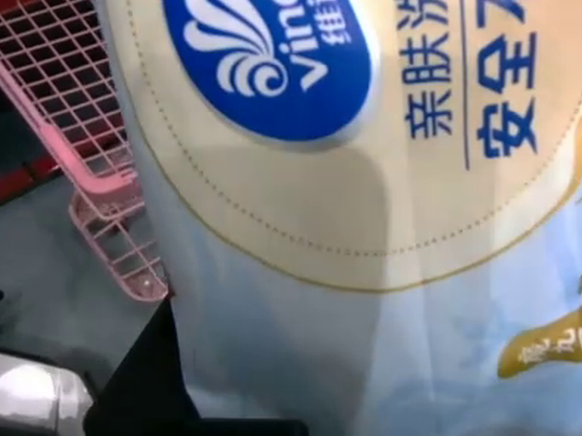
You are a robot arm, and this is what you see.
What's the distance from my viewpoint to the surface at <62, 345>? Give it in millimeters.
1068 mm from the camera.
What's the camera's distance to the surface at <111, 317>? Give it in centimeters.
About 109.9 cm from the camera.
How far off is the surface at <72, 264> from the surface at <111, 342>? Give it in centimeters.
That's roughly 18.8 cm.
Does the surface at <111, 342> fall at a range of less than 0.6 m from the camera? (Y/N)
N.
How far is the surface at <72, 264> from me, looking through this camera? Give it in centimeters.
110.1 cm from the camera.
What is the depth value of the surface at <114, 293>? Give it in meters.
1.110 m.
